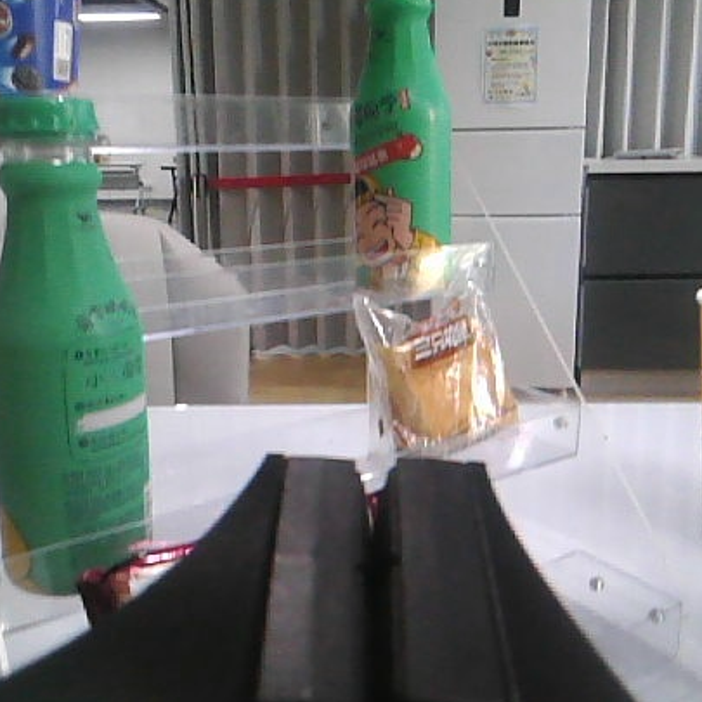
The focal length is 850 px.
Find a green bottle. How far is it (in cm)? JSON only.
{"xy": [59, 328], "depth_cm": 34.1}
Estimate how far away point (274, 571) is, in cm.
8.7
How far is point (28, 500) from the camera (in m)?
0.35
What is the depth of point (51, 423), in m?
0.35
